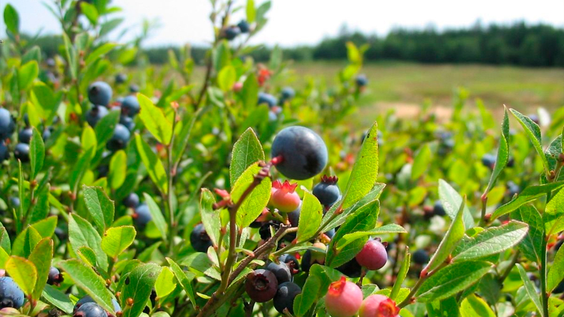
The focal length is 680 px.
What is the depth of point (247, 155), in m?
0.146
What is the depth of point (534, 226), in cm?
16.1
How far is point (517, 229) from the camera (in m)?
0.134
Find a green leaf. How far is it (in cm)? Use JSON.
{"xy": [363, 170], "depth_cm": 13.8}
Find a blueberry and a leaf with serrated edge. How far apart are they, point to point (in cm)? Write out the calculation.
Blueberry: at (299, 153), depth ≈ 13.5 cm
Leaf with serrated edge: at (490, 241), depth ≈ 13.5 cm
Gap across the image ≈ 4.2 cm
Depth gap = 13.5 - 13.5 = 0.0 cm
Total distance = √(gap across the image² + depth gap²) = √(4.2² + 0.0²) = 4.2 cm
